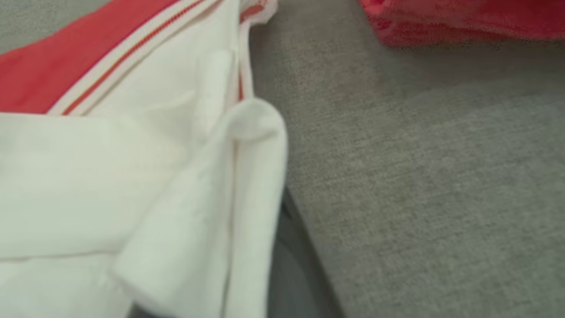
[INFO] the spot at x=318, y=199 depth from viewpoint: 12.2 centimeters
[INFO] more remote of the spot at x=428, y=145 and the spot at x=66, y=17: The spot at x=66, y=17
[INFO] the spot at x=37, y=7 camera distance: 19.7 centimeters
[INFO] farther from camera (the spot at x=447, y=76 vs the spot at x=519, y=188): The spot at x=447, y=76
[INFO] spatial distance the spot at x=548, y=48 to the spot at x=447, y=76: 3.4 centimeters
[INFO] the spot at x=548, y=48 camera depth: 14.2 centimeters
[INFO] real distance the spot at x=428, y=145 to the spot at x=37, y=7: 20.1 centimeters
